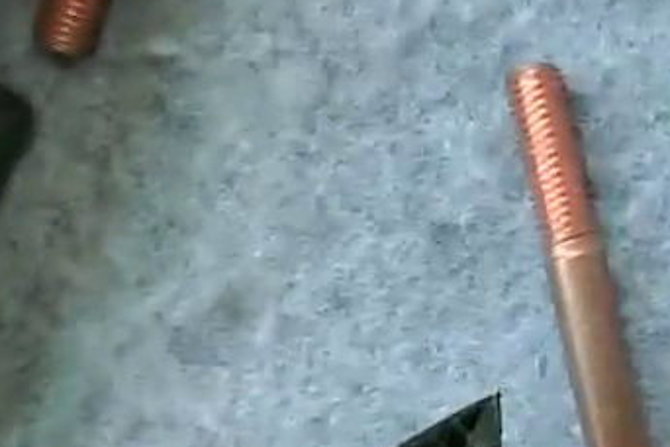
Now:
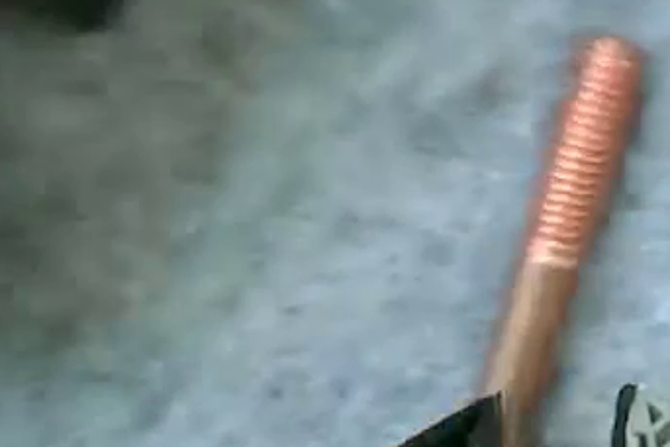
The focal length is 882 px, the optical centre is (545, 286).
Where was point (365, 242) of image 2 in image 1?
[151, 440]
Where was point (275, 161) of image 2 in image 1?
[78, 380]
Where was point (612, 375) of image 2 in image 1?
out of view
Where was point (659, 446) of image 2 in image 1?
on the gripper
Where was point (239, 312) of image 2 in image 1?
out of view
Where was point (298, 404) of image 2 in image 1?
out of view
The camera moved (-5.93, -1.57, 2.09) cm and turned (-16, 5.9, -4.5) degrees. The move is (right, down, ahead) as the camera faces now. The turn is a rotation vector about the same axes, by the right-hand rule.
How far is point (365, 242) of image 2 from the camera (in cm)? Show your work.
In image 1: (151, 440)
Lens distortion: small
Corrected for the turn = (151, 440) rotated by (16, -5.9, 4.5) degrees = (37, 157)
Shift in x = 37 - 365 = -328 px
Pixels from centre = 37 - 545 = -508 px
Depth = (focal length * move right - pixels from centre * move ahead) / shift = (882 * (-5.93) - (-508) * 2.09) / (-328) = (-5230.26 - (-1061.72)) / (-328) = -4168.54 / (-328) = 12.7 cm
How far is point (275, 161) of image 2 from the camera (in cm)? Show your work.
In image 1: (78, 380)
Lens distortion: small
Corrected for the turn = (78, 380) rotated by (16, -5.9, 4.5) degrees = (-51, 86)
Shift in x = -51 - 275 = -326 px
Pixels from centre = -51 - 545 = -596 px
Depth = (focal length * move right - pixels from centre * move ahead) / shift = (882 * (-5.93) - (-596) * 2.09) / (-326) = (-5230.26 - (-1245.64)) / (-326) = -3984.62 / (-326) = 12.2 cm
